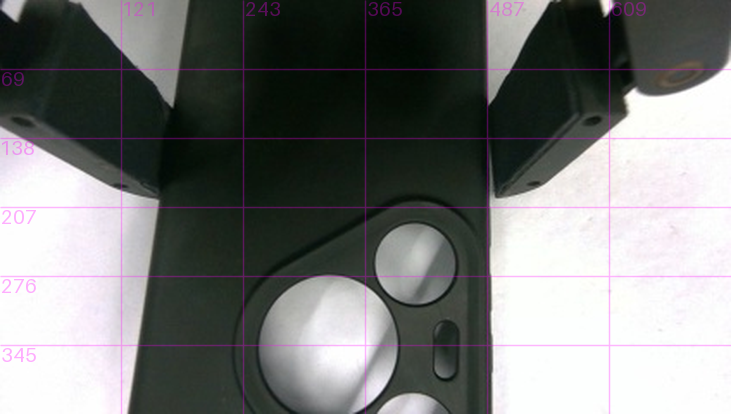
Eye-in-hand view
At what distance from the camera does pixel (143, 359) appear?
It's about 74 millimetres away.

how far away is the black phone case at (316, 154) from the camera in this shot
83 millimetres.

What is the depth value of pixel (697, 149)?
The depth is 103 millimetres.

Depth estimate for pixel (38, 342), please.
About 91 millimetres from the camera.

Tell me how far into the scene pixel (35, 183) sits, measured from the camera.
Depth: 97 millimetres.

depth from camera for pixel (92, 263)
Somewhere near 94 millimetres.

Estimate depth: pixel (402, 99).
87 millimetres.

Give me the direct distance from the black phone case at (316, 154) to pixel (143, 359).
55 millimetres

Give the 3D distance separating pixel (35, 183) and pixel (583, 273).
It's about 145 millimetres.

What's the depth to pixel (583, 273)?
Maybe 96 millimetres.

